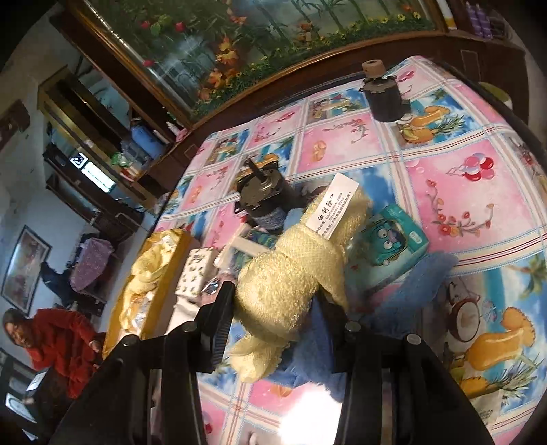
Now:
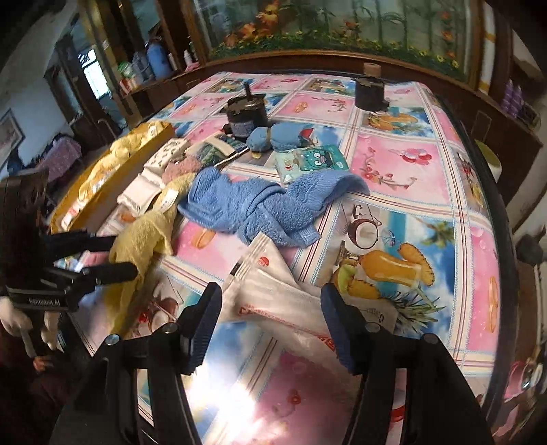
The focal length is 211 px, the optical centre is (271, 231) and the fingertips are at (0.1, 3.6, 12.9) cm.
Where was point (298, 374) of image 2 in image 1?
out of view
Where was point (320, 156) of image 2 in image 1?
[387, 232]
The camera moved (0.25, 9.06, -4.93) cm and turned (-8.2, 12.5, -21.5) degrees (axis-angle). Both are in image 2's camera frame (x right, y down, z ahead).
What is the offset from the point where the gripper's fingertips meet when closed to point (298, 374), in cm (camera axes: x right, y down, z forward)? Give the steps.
Match in image 1: out of view, so can't triangulate
Estimated depth: about 12.3 cm
Right of the camera: about 2.0 cm
Down from the camera: about 10.1 cm
From the fingertips = (right, down, depth) - fingertips = (2.0, 10.1, 12.3) - (0.1, 3.6, 12.9) = (1.9, 6.5, -0.6) cm
Would closing now pinch that exact spot? no
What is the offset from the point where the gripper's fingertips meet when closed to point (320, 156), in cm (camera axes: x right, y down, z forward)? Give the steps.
Match in image 1: (387, 232)
Lens distortion: too large to triangulate
Estimated depth: about 22.2 cm
Right of the camera: about 5.6 cm
Down from the camera: about -8.5 cm
From the fingertips = (right, down, depth) - fingertips = (5.6, -8.5, 22.2) - (0.1, 3.6, 12.9) = (5.5, -12.1, 9.3) cm
Would closing now pinch that exact spot? no
